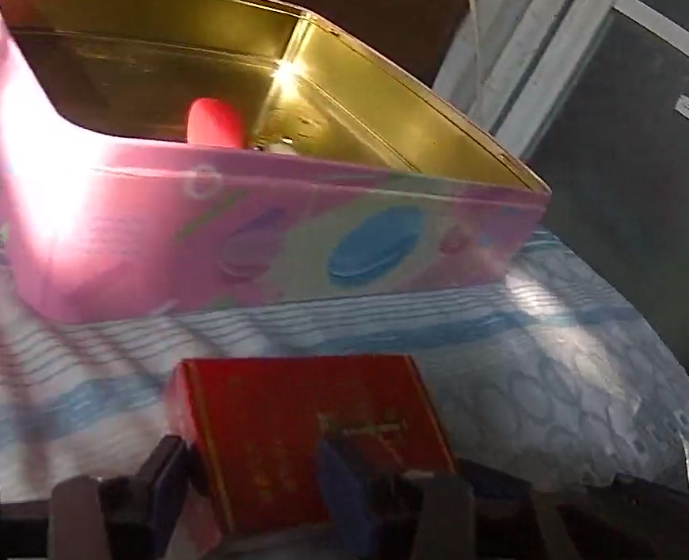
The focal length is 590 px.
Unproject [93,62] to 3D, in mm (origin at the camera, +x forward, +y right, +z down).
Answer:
(390, -182, -166)

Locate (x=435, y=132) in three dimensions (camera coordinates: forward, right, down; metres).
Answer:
(0.435, 0.070, -0.111)

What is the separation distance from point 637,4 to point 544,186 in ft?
1.139

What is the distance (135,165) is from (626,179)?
1.813 ft

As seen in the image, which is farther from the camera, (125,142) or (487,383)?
(487,383)

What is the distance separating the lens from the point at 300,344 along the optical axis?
0.240 meters

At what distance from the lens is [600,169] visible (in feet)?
1.959

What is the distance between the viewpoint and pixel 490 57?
2.247ft

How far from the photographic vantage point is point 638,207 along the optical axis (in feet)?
1.861

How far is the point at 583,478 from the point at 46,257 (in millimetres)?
255

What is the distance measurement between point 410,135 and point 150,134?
0.672ft

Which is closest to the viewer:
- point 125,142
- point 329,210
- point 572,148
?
point 125,142

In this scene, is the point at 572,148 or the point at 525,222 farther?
the point at 572,148

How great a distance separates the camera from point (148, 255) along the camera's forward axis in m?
0.191

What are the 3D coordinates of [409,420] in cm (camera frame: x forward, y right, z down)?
(16.6, 1.9, 4.0)

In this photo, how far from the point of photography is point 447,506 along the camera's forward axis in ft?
0.292

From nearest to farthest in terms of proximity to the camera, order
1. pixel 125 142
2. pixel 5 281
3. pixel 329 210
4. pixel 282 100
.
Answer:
pixel 125 142
pixel 5 281
pixel 329 210
pixel 282 100

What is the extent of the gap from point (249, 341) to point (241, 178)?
0.066m

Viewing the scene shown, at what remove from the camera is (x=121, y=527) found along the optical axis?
0.292 feet

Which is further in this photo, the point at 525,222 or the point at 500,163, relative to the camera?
the point at 500,163

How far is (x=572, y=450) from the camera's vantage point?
0.277 meters

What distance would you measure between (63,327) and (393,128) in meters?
0.338

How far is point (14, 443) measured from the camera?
141 mm
